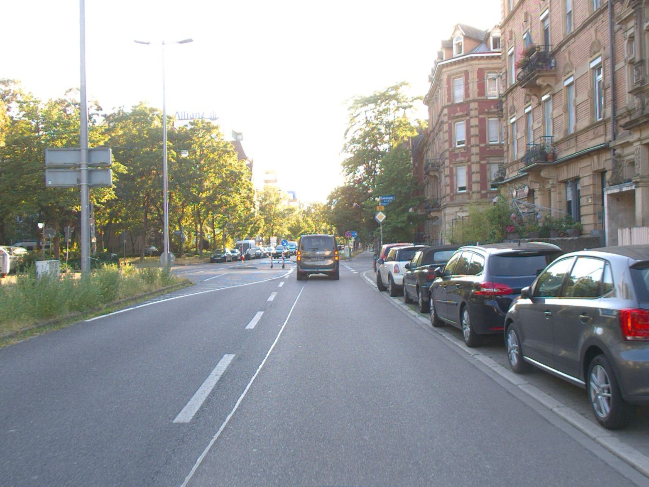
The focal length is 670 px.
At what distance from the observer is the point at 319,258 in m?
28.2

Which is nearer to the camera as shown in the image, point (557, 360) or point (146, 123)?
point (557, 360)

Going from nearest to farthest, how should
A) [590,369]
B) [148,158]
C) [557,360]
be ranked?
[590,369], [557,360], [148,158]

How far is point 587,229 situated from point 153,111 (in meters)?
50.4

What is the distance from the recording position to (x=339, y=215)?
7705 centimetres

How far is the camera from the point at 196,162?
222 feet

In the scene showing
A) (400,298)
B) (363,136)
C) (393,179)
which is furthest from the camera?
(363,136)

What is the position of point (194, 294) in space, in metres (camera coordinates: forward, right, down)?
(20.91, -4.04, 1.52)

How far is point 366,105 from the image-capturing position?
243 feet

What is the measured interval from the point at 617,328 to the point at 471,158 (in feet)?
165

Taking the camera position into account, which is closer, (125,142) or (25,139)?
(25,139)

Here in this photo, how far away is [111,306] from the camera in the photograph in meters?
16.2

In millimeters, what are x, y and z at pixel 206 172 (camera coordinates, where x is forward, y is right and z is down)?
(68549, -12055, -6908)

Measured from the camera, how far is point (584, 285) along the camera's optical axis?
6408 mm

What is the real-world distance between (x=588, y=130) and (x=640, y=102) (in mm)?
6687

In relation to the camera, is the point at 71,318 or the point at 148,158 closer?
the point at 71,318

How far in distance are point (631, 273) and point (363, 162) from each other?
71.3 meters

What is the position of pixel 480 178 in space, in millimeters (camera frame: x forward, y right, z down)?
(54171, 12557, -5008)

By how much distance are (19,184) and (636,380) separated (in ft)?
149

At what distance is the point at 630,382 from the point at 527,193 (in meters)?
29.0

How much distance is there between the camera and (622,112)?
2242 centimetres

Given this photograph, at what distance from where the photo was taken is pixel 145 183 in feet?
222

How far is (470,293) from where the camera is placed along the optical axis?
32.5ft
